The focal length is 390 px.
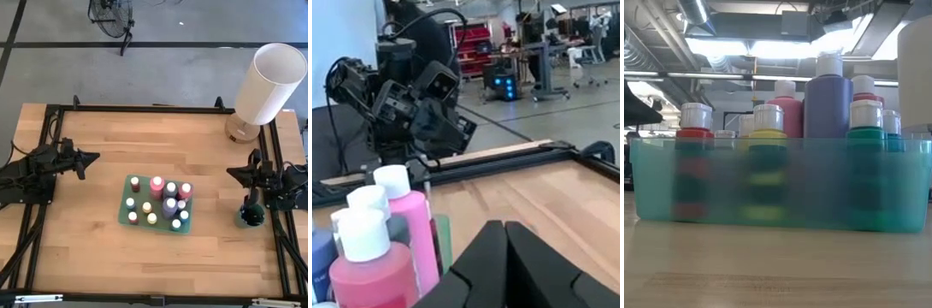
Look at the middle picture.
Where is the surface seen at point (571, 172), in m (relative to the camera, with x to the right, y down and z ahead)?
(0.200, 0.036, 0.740)

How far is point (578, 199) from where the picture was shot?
2.026ft

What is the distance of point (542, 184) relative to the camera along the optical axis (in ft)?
2.31

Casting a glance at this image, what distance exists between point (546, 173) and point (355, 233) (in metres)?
0.58

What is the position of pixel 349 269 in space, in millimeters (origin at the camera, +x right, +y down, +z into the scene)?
(-66, 66, 221)

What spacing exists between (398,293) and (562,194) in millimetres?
469

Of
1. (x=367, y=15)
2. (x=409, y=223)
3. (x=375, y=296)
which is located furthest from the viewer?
(x=367, y=15)

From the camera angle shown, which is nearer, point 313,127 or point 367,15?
point 313,127

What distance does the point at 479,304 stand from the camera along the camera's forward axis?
0.201 ft

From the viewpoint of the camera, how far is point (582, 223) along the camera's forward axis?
53.9 centimetres

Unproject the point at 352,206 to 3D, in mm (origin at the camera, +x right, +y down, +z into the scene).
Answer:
(-77, 36, 265)

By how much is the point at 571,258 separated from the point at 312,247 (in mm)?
308

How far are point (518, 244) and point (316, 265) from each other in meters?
0.21

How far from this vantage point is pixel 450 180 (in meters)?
0.78

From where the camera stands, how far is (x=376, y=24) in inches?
60.55

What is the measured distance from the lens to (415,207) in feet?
1.03

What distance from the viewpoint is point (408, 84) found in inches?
24.99

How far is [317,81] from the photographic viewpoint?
1415 millimetres

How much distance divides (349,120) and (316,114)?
0.371ft

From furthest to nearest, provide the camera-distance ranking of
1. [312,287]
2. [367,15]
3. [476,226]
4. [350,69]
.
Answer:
[367,15], [350,69], [476,226], [312,287]

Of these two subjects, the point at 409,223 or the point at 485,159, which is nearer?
the point at 409,223

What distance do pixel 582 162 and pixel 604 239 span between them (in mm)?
315

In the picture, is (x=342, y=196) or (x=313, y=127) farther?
(x=313, y=127)
